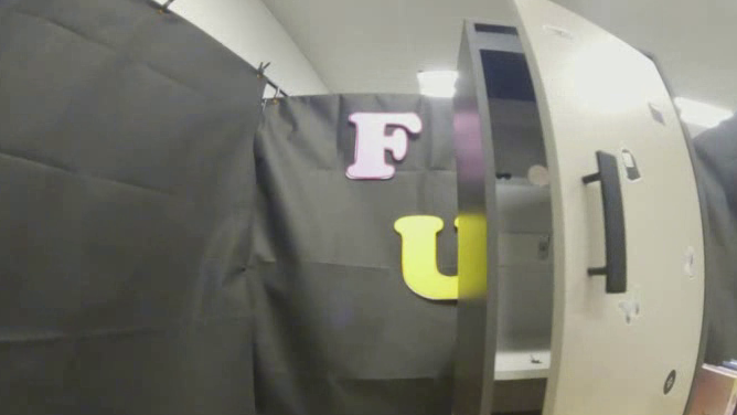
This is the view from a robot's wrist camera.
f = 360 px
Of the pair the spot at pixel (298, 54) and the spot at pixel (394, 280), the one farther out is the spot at pixel (298, 54).
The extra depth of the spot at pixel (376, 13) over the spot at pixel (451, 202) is 1.21m.
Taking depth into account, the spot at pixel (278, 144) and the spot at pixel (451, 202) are 0.73m apart.
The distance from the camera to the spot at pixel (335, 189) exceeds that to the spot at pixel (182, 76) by 0.33m.
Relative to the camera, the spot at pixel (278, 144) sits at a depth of 1.38m.
